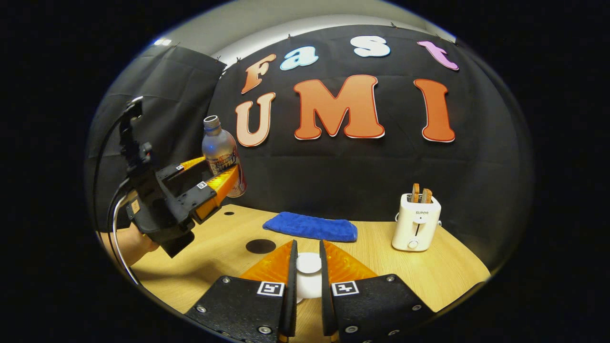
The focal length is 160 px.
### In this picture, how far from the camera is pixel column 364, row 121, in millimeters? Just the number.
482

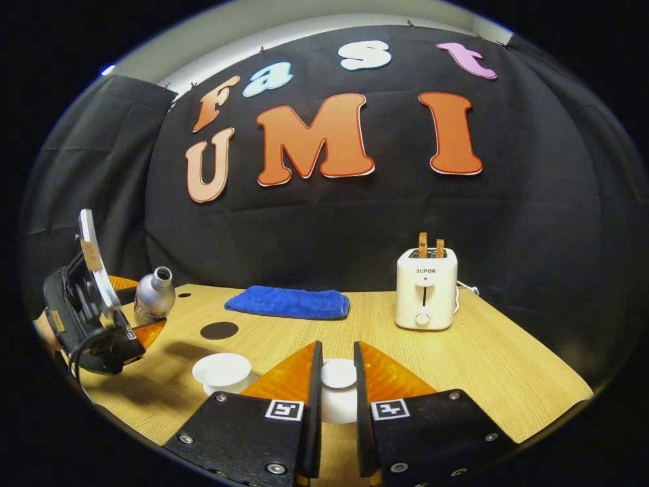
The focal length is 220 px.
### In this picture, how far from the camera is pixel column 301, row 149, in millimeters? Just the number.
563

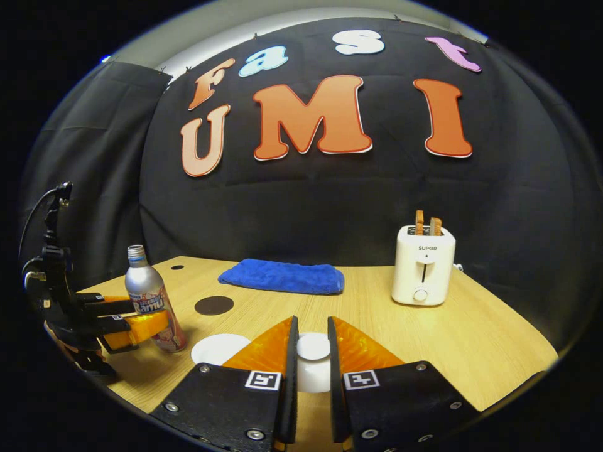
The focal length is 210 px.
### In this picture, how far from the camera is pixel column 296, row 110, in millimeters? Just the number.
508

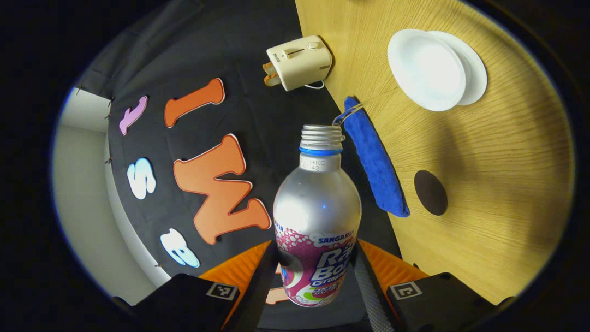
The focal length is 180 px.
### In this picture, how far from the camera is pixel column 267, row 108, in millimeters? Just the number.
548

